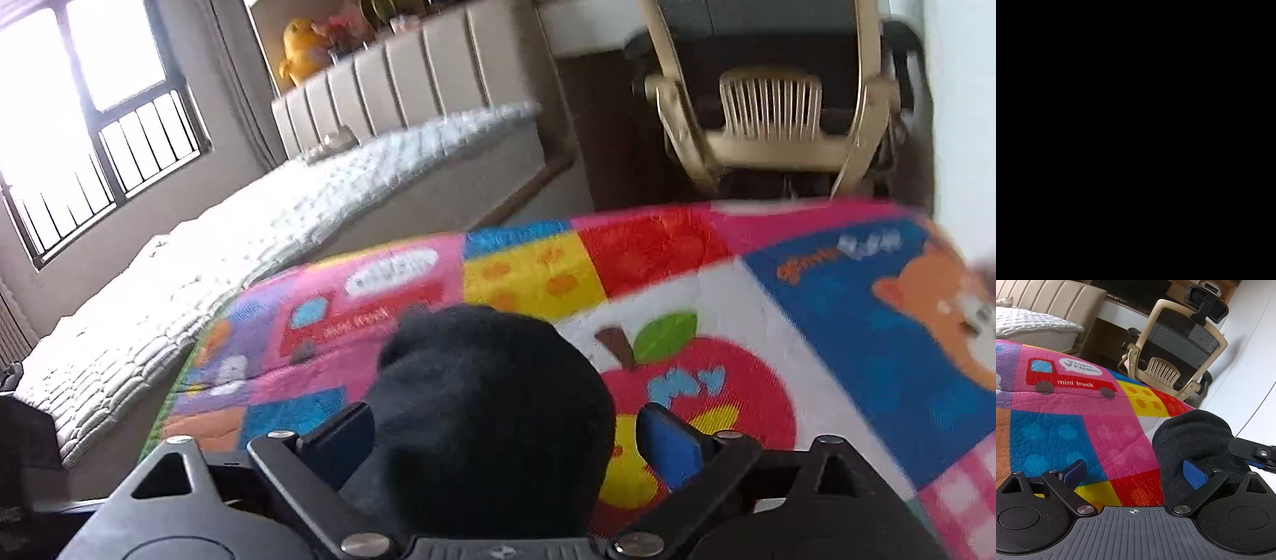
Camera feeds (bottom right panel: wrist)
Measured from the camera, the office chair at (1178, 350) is 0.869 m away.
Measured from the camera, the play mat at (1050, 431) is 0.158 m away.
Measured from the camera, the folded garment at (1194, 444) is 0.140 m away.
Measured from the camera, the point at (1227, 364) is 0.852 m away.
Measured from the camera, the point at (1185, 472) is 0.122 m away.
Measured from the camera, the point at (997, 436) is 0.110 m away.
